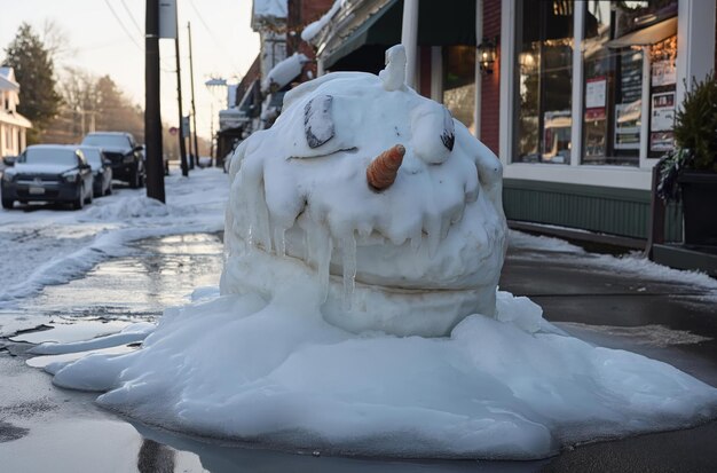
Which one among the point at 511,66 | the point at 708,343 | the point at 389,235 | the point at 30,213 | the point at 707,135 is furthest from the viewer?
the point at 30,213

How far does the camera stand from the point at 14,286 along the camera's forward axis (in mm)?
6781

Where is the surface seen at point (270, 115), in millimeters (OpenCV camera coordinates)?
(-2500, -3465, 24609)

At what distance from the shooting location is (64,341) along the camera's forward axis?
190 inches

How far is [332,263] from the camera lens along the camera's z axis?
3883mm

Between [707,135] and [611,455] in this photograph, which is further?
[707,135]

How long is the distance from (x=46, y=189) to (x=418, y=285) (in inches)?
628

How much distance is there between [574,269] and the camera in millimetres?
8242

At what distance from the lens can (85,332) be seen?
200 inches

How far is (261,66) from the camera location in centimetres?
3997

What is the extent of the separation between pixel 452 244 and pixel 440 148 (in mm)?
433

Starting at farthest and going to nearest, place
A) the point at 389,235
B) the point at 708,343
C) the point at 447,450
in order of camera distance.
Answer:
the point at 708,343 > the point at 389,235 > the point at 447,450

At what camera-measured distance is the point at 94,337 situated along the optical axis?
4953 millimetres

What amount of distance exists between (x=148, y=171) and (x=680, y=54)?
1000 centimetres

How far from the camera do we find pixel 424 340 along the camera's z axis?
12.5ft

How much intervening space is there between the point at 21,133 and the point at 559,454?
72852mm

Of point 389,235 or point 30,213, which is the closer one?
point 389,235

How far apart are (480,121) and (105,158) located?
1537 centimetres

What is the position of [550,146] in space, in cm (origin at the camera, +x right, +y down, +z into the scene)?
(274, -129, 1234)

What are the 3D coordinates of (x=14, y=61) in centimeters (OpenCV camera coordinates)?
(-3128, -1593, 7838)

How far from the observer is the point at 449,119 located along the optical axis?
13.1 ft

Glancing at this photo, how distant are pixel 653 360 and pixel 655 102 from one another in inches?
244

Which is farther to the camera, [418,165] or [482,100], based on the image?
[482,100]
